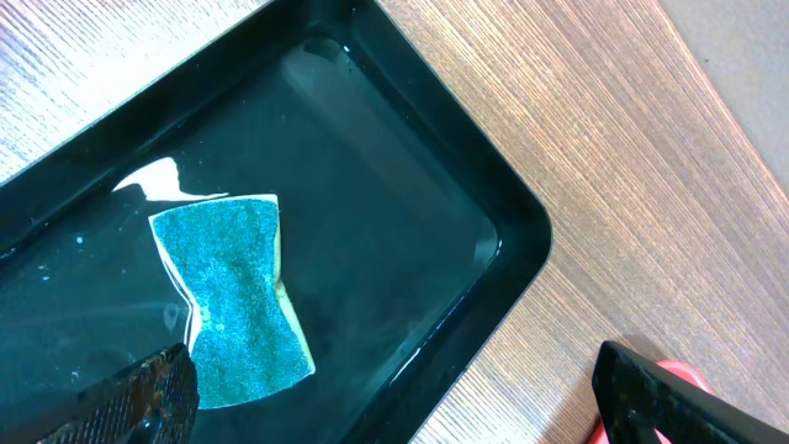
Input: If you want to line up with the black tray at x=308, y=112, is it a left or a right move?
Output: Left
Input: What is the Euclidean distance from the gripper fingertips to the sponge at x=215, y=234?
Output: 4.3 in
Input: how far ahead along the gripper direction is the black tray
Output: 6.0 in
